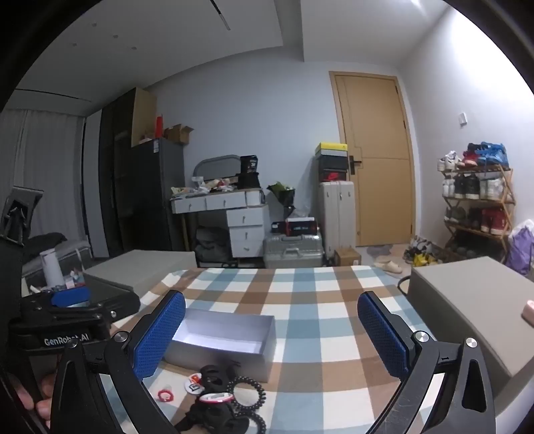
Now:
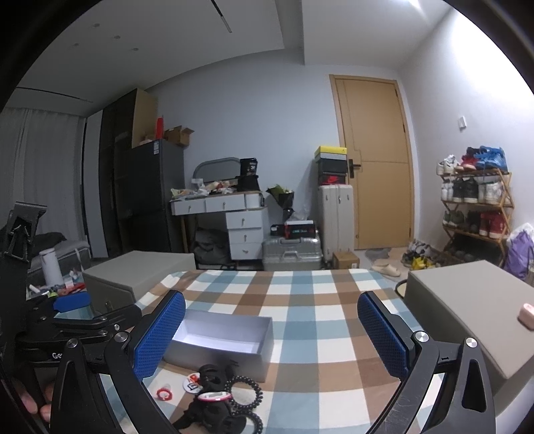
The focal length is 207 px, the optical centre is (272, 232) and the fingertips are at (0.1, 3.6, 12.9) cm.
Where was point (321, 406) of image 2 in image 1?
[325, 406]
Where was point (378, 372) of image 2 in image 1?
[381, 371]
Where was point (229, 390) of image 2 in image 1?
[231, 391]
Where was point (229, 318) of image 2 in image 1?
[230, 317]
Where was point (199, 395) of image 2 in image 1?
[200, 396]
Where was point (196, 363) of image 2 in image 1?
[197, 364]
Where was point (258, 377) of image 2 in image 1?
[261, 377]
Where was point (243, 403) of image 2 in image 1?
[245, 404]
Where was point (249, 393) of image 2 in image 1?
[252, 394]
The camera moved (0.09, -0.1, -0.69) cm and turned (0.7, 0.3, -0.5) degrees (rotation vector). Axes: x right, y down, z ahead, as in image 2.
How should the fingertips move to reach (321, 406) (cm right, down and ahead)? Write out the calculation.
Same point in image 1: (325, 406)
Lens distortion: too large to triangulate
Estimated depth ≈ 19.1 cm
Right of the camera ≈ 6.4 cm
Down from the camera ≈ 22.8 cm
Offset = (right, down, depth) - fingertips = (6.4, 22.8, 19.1) - (0.1, 3.6, 12.9) = (6.3, 19.2, 6.2) cm
Between the fingers? no
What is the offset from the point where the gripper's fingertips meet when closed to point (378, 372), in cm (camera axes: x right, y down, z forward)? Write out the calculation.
Same point in image 1: (381, 371)
Lens distortion: too large to triangulate
Estimated depth ≈ 23.0 cm
Right of the camera ≈ 16.1 cm
Down from the camera ≈ 21.3 cm
Offset = (right, down, depth) - fingertips = (16.1, 21.3, 23.0) - (0.1, 3.6, 12.9) = (16.0, 17.7, 10.1) cm
Between the fingers? no
